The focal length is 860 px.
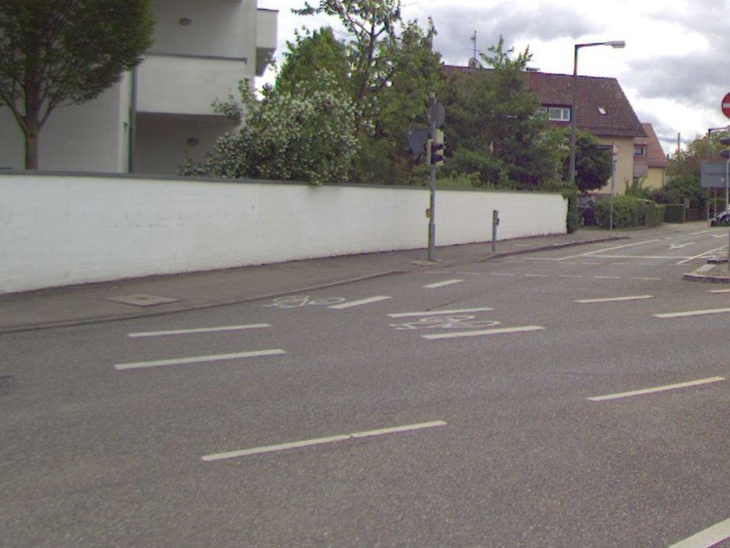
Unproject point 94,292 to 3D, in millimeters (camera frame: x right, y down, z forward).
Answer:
(-3533, 204, 12576)

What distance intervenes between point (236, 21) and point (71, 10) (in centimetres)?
848

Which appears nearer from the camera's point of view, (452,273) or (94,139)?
(452,273)

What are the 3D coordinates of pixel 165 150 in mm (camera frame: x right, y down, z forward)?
(-4618, -2832, 21601)

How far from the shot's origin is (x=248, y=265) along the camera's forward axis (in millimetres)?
16103

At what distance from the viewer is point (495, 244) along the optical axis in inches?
915

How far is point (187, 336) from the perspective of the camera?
30.7 feet

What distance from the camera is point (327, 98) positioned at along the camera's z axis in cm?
1871

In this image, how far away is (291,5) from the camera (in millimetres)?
21109

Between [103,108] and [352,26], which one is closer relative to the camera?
[103,108]

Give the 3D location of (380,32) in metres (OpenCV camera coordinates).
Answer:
(0.39, -5.72, 21.28)

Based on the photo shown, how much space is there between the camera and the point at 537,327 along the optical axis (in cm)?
940

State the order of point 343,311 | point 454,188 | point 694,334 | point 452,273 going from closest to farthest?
point 694,334 < point 343,311 < point 452,273 < point 454,188

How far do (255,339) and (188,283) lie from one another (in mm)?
4891

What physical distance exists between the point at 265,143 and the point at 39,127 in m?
3.99

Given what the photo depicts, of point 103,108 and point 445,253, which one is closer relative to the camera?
point 103,108

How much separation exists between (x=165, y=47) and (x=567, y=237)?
14736 millimetres

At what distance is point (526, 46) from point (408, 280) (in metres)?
21.9

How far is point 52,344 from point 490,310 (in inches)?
188

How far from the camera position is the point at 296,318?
1041 centimetres

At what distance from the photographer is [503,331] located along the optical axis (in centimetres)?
914

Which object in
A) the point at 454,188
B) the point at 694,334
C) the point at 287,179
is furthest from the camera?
the point at 454,188

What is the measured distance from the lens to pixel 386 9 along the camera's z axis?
20101 millimetres
